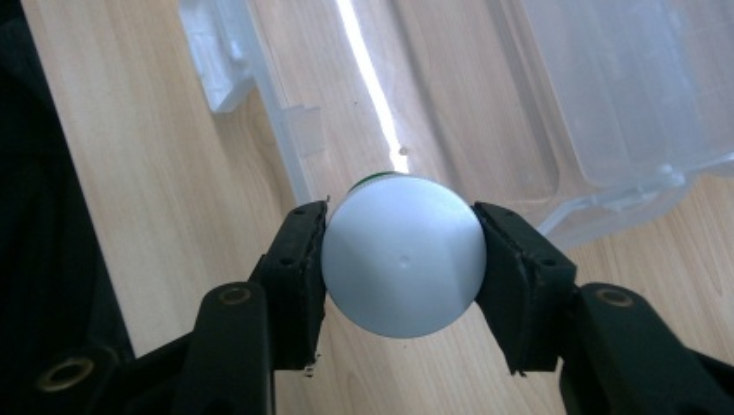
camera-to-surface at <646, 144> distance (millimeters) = 284
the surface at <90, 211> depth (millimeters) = 255
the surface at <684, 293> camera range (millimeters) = 281
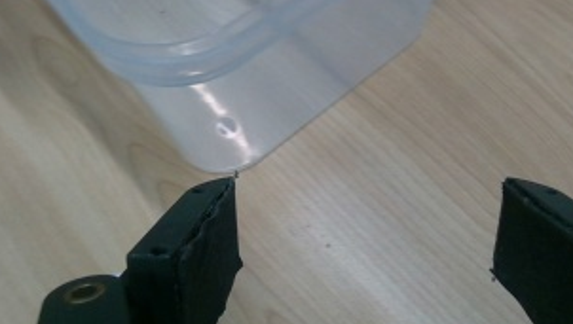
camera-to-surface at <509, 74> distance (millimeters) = 241
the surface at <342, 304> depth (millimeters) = 192
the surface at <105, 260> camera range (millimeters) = 207
